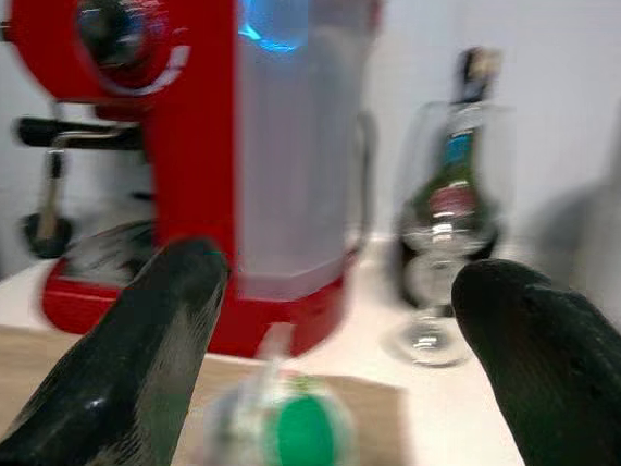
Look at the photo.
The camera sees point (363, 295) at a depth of 41.9 cm.
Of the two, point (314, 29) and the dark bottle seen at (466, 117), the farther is the dark bottle seen at (466, 117).
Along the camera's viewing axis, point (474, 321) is 9.5 cm out.
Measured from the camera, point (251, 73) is 26.6 cm away.
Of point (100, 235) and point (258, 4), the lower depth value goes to point (258, 4).
